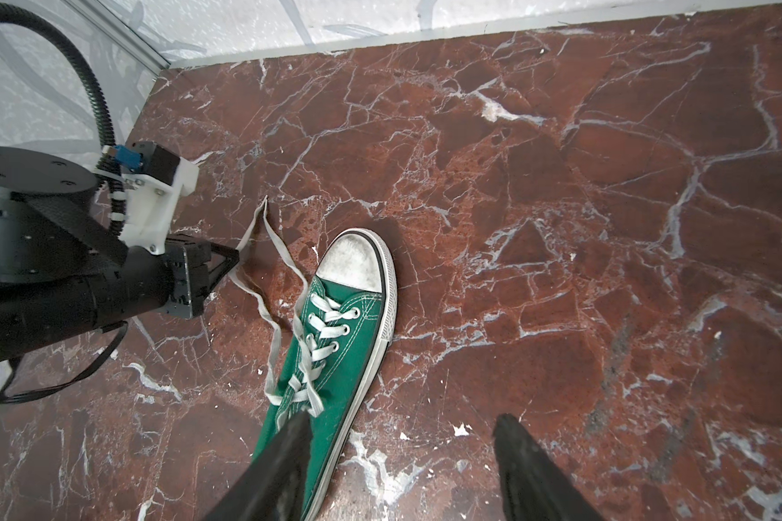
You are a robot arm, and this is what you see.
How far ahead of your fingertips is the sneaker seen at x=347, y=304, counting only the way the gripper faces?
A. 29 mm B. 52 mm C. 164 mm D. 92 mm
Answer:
C
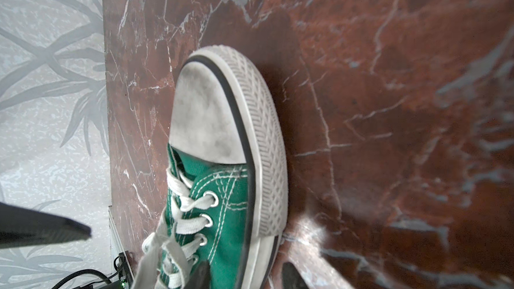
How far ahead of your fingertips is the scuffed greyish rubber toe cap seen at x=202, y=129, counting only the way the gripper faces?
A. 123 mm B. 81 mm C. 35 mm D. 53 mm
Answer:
C
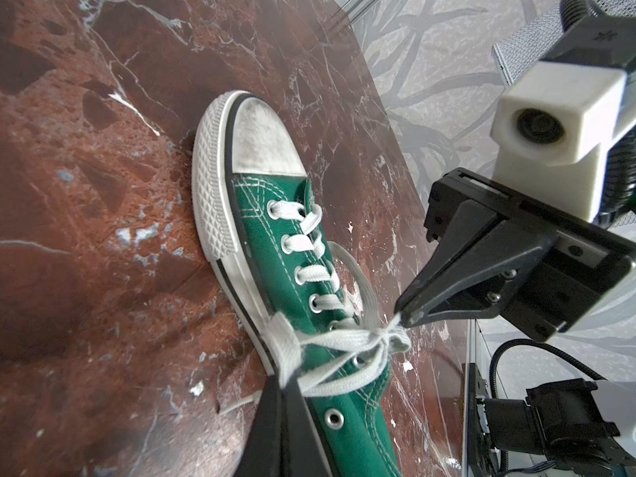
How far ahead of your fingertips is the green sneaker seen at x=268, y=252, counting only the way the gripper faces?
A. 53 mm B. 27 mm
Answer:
A
